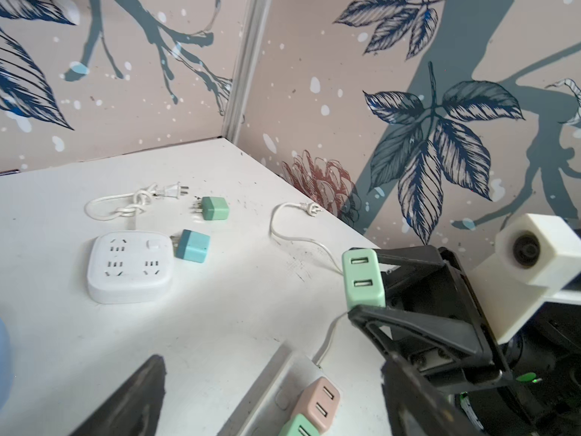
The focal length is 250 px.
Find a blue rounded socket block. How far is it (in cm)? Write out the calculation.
Position in the image: (193, 247)
Edges: (179, 242), (207, 250)
Span in pixels = √((207 − 179)² + (250 − 242)²) = 29 px
Real span ≈ 4.4 cm
Distance = focal length × real span ÷ span in pixels = 250 × 4.4 ÷ 29 = 37.9 cm
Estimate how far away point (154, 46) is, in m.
0.524
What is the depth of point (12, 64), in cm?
37.7
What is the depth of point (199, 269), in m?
0.398
